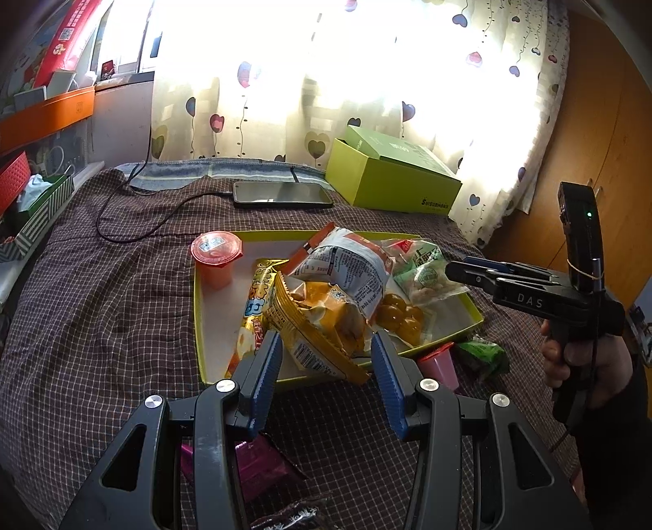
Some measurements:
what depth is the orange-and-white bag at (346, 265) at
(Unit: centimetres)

About 22.2 cm

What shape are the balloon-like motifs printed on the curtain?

Heart-shaped

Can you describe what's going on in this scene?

Two dark grippers with blue-tipped jaws are over a surface covered in dark checked cloth, one of them held in a person's hand on the right. Snack packets and small cups sit in and around a shallow open box. Behind them, bright light comes through a patterned curtain.

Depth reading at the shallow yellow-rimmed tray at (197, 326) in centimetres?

About 15.8 cm

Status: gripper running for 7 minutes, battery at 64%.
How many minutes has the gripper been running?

7 minutes

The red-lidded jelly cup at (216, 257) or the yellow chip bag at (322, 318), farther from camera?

The red-lidded jelly cup

